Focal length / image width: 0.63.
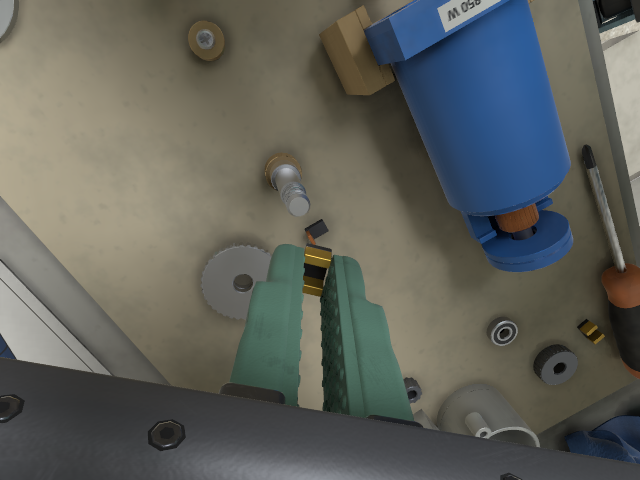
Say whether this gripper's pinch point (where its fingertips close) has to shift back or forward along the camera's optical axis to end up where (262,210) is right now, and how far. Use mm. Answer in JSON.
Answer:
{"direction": "forward", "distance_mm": 98}

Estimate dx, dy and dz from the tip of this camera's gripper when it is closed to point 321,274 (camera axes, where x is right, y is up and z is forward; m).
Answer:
(0.003, -0.001, 0.004)

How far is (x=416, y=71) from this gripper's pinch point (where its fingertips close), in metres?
0.101

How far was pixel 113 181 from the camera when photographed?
0.230 m

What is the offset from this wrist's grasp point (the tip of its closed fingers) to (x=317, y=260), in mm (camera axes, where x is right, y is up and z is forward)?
(2, 5, -6)

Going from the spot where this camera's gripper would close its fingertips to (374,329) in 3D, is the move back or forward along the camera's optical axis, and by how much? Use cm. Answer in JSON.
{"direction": "back", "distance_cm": 4.2}

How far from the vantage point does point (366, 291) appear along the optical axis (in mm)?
282

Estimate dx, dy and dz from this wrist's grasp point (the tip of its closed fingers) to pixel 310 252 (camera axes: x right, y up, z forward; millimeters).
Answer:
(-1, 8, -5)

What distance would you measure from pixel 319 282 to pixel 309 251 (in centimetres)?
1.4

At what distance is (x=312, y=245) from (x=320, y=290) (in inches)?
0.67

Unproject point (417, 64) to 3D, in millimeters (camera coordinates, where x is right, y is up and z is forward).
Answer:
(42, 76, 177)

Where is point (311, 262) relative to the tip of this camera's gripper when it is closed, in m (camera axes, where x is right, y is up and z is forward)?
(0.000, 0.004, -0.006)

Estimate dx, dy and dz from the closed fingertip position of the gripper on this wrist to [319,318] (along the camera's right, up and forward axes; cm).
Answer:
(0.2, -4.2, 13.0)

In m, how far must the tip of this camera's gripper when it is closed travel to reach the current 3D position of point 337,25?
0.111

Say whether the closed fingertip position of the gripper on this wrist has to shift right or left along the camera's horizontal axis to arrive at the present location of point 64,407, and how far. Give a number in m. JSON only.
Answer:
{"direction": "left", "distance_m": 0.031}

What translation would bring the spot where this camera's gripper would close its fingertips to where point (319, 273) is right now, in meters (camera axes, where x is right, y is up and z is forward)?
(0.003, 0.000, 0.004)

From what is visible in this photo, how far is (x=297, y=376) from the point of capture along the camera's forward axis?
8.8 cm

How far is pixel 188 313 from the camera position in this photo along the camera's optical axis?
265 mm

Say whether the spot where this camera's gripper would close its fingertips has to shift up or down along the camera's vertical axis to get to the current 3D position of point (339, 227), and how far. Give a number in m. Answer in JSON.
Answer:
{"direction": "up", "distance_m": 0.021}
